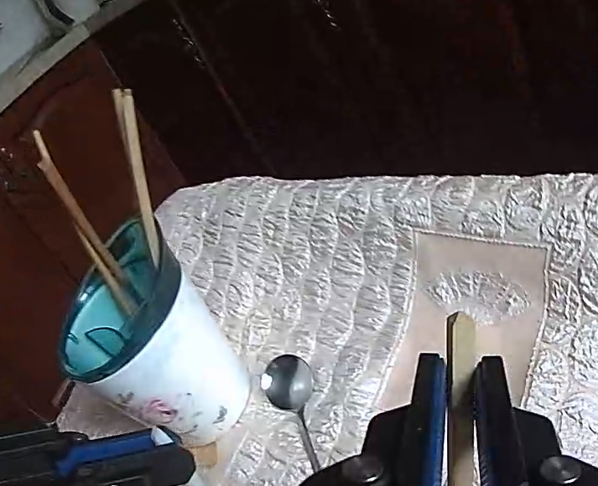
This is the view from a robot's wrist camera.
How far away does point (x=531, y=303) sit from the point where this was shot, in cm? 30.4 cm
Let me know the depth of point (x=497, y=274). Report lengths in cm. 32.2 cm
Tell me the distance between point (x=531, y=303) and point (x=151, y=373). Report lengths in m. 0.253 m
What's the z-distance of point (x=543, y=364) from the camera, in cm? 27.8 cm
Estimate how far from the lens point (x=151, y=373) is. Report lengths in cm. 32.4 cm
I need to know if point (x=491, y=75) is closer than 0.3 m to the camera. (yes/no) no
